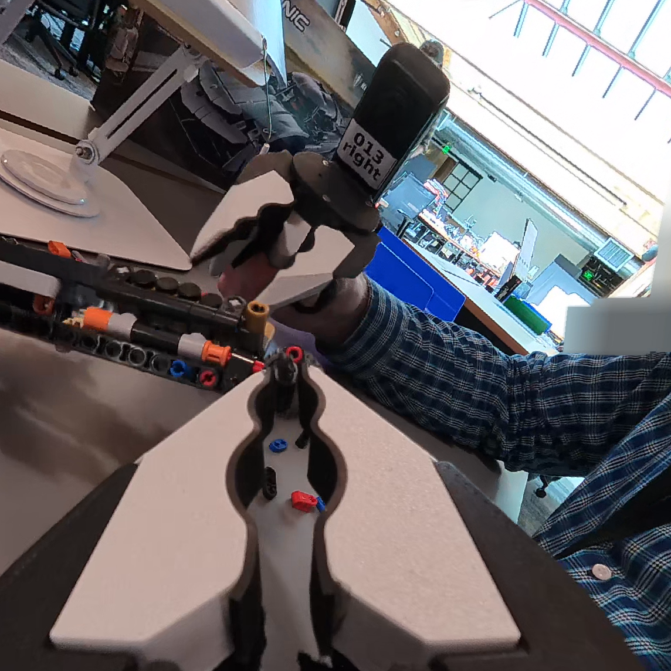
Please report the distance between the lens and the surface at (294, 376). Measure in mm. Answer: 140
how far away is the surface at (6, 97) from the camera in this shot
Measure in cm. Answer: 48.6
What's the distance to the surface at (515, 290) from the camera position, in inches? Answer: 131.8
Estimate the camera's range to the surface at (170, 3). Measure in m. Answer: 0.322
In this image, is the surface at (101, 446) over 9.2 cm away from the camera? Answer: Yes.
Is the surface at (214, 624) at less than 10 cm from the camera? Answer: Yes.
